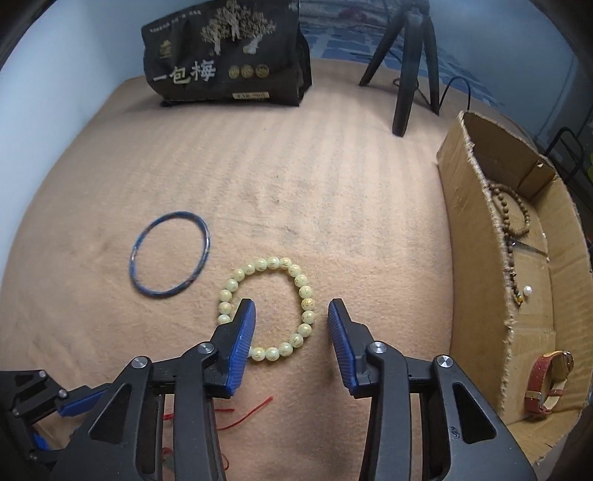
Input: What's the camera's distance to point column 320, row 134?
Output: Point column 320, row 134 lies at roughly 7.9 inches from the camera.
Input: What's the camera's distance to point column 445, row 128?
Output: Point column 445, row 128 lies at roughly 8.6 inches from the camera.
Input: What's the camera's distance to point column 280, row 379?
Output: Point column 280, row 379 lies at roughly 4.4 inches from the camera.
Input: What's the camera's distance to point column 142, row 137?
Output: Point column 142, row 137 lies at roughly 8.9 inches from the camera.
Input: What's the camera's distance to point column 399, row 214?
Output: Point column 399, row 214 lies at roughly 6.1 inches from the camera.
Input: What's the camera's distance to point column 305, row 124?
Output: Point column 305, row 124 lies at roughly 8.3 inches from the camera.
